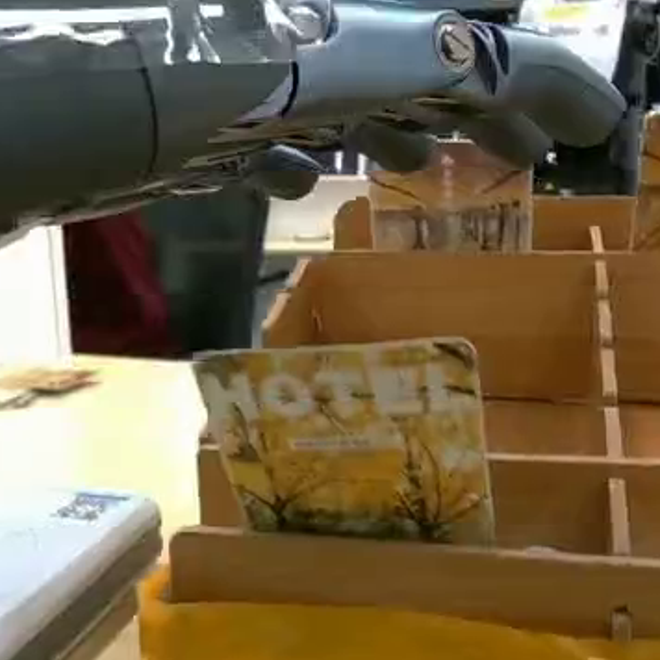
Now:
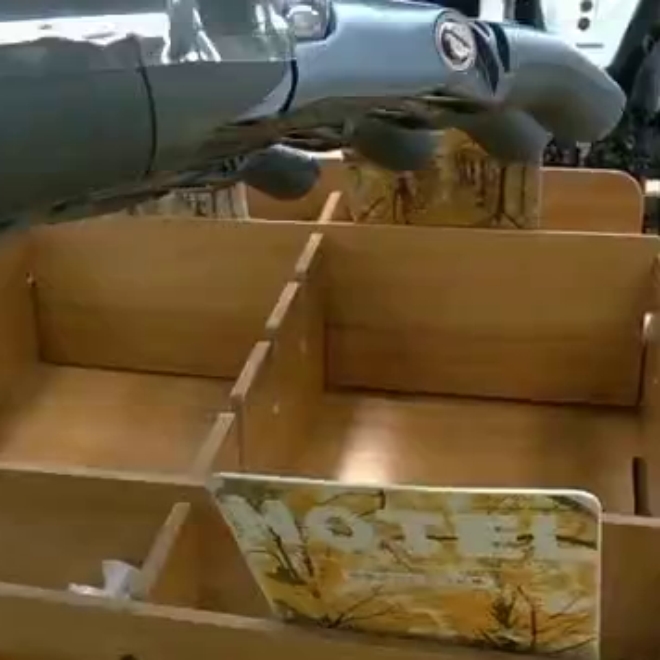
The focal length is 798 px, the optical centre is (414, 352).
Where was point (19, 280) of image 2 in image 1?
[305, 316]
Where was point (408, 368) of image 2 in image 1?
out of view
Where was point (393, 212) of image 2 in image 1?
out of view
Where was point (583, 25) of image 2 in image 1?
hidden
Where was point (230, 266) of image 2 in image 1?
[512, 292]
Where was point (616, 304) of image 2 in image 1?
out of view
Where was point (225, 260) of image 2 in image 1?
[507, 287]
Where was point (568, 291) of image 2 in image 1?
out of view
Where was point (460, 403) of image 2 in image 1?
out of view
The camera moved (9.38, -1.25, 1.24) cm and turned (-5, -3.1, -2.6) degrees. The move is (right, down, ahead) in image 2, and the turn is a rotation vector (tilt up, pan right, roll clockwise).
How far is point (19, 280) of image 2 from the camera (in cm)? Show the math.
Match in image 1: (305, 316)
Lens distortion: small
Corrected for the turn = (305, 316) rotated by (5, 3.1, 2.6) degrees = (351, 242)
Disparity in x = 351 − 19 = 332 px
Pixels from centre = 351 − 414 = -63 px
Depth = (focal length × move right − pixels from centre × move ahead) / disparity = (798 × 9.38 − (-63) × 1.24) / 332 = (7485.24 − (-78.12)) / 332 = 7563.36 / 332 = 22.8 cm
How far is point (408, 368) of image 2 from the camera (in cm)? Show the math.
Match in image 1: out of view, so can't triangulate
Estimated depth ≈ 22.3 cm
